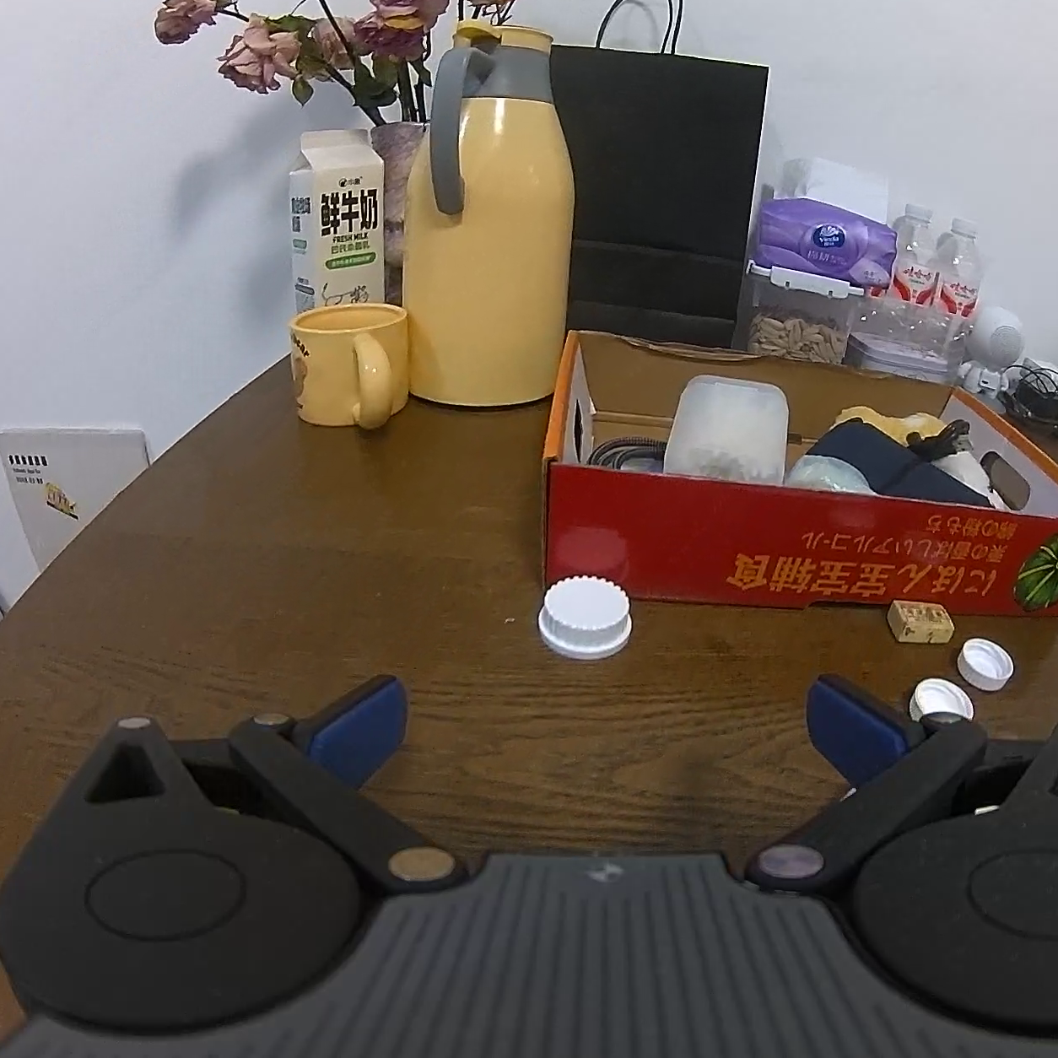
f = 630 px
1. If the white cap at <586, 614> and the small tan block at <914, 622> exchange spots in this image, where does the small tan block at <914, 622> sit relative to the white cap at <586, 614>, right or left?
left
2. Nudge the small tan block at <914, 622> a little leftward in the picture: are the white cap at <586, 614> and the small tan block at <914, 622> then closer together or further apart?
closer together
